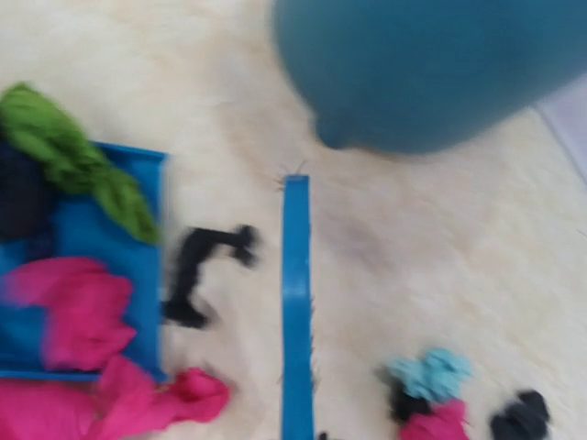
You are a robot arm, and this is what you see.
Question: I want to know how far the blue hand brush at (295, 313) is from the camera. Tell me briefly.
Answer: It's 12.2 cm away.

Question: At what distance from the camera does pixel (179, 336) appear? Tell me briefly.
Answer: I'd say 26.2 cm.

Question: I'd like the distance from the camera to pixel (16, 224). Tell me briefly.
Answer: Roughly 18.8 cm.

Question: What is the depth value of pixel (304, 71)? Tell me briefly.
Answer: I'd say 29.3 cm.

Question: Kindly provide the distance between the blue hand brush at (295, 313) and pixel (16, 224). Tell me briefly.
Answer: Best guess: 13.9 cm.

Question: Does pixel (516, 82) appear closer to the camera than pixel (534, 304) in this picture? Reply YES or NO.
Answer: YES

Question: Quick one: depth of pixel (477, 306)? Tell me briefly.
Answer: Close to 35.2 cm.

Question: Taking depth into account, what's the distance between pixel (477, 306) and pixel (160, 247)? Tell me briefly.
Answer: Close to 24.5 cm.

